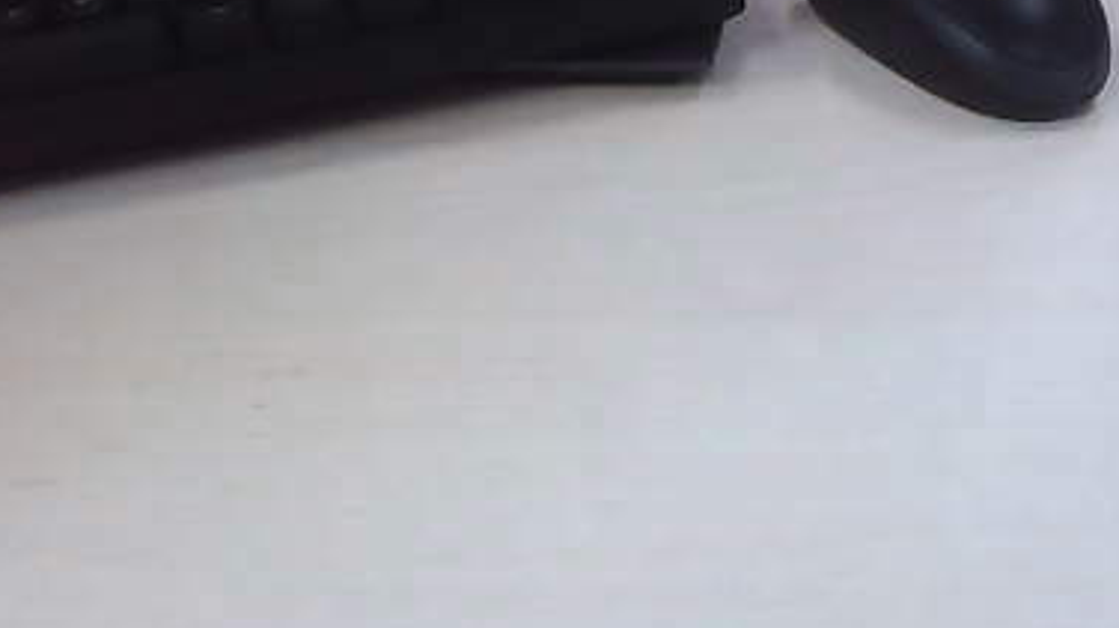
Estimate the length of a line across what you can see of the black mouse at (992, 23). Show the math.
Physical size ≈ 8.7 cm
Endpoints: (831, 23), (1108, 23)
Apparent size = 1108 − 831 = 277 px
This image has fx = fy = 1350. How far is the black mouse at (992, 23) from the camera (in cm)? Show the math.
Depth = focal length × physical size ÷ apparent size = 1350 × 8.7 ÷ 277 = 42.4 cm
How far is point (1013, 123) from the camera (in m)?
0.394
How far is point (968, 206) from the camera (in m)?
0.362
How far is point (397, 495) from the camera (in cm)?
28.8
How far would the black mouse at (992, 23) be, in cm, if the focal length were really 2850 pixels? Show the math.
Depth = focal length × physical size ÷ apparent size = 2850 × 8.7 ÷ 277 = 89.5 cm
